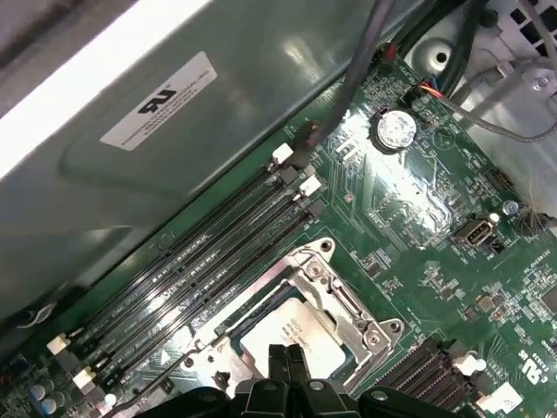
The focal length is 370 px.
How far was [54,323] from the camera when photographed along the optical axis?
18.8cm

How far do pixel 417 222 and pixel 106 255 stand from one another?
0.163 m

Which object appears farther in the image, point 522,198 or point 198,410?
point 522,198

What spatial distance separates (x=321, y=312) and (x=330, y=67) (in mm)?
120

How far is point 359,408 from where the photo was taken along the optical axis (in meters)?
0.102

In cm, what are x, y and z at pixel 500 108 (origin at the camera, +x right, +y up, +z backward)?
(12.6, 5.7, -20.8)

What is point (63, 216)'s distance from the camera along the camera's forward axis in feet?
0.332

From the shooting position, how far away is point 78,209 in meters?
0.105

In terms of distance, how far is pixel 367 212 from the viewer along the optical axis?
0.630 feet

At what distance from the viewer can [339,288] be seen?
0.608 ft

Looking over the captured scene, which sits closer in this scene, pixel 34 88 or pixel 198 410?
pixel 34 88

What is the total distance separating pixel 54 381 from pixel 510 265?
24.8cm

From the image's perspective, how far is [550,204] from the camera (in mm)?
206

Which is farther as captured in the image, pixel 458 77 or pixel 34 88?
pixel 458 77

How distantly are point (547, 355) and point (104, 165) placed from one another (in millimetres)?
227

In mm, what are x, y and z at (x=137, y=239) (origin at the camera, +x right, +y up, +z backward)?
(-73, -16, -188)

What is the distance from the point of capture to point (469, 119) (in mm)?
184
